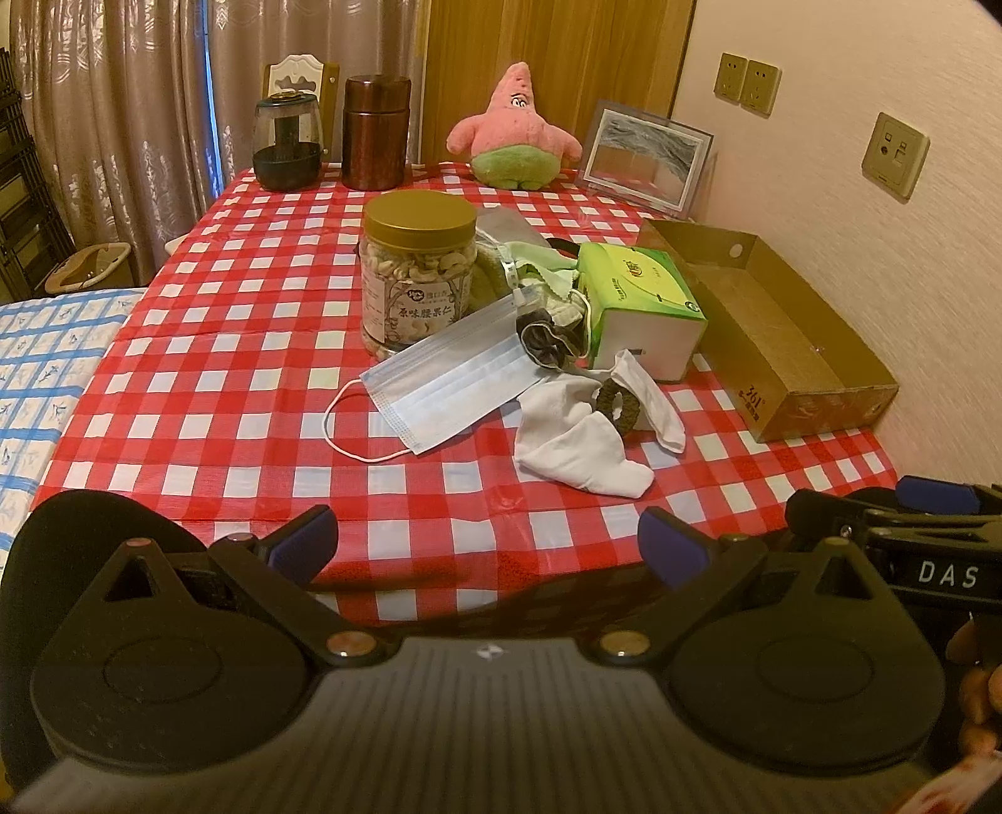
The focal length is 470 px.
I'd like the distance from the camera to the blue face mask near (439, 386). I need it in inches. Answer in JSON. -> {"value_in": 15.5}
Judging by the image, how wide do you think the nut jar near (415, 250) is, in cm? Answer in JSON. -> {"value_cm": 9.1}
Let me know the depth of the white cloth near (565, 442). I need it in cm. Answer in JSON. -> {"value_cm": 34.3}
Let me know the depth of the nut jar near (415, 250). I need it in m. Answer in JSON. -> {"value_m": 0.341}
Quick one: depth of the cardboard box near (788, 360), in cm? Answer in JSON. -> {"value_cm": 48.6}
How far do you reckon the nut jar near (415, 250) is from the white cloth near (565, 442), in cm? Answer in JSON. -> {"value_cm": 18.4}
